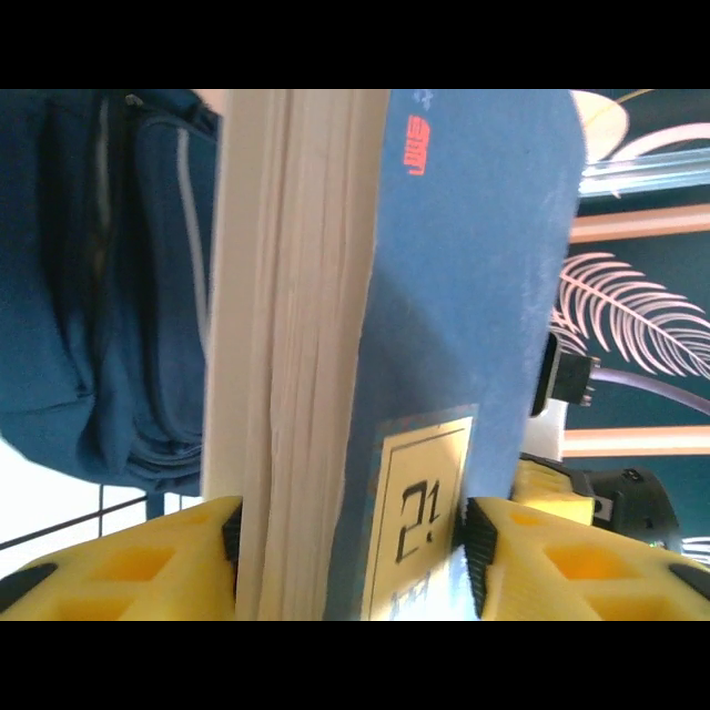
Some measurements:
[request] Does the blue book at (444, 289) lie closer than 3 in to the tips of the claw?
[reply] Yes.
